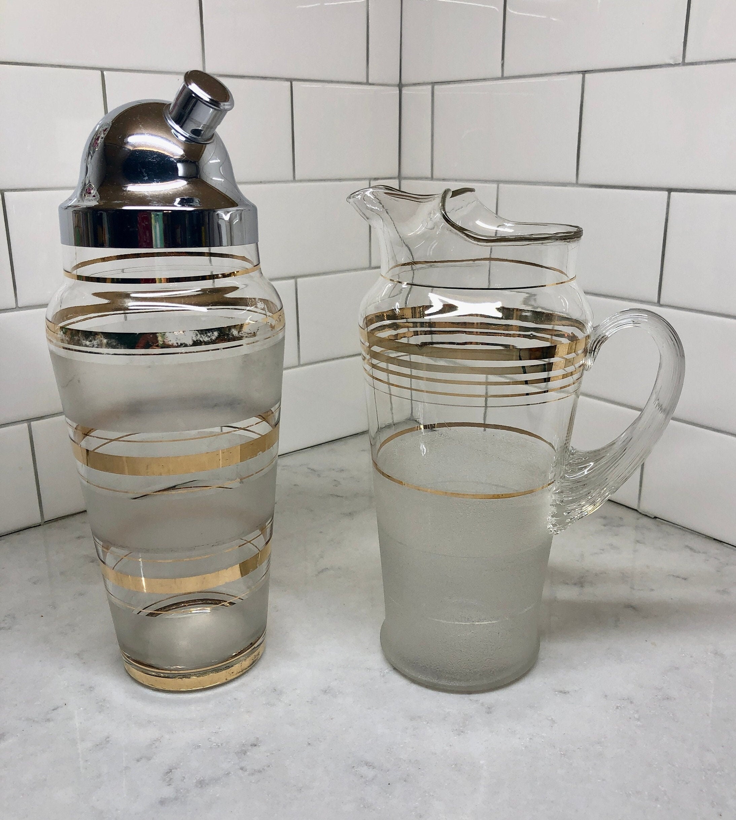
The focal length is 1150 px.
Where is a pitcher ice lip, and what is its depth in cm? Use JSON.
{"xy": [445, 213], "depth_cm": 50.0}
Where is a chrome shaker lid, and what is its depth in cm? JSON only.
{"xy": [161, 177], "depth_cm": 47.9}
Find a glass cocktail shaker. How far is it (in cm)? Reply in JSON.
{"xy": [169, 385], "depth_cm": 48.3}
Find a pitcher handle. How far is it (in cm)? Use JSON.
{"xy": [634, 439], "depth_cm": 52.1}
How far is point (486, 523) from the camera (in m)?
0.499
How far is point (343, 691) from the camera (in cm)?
52.9
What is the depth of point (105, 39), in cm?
65.1
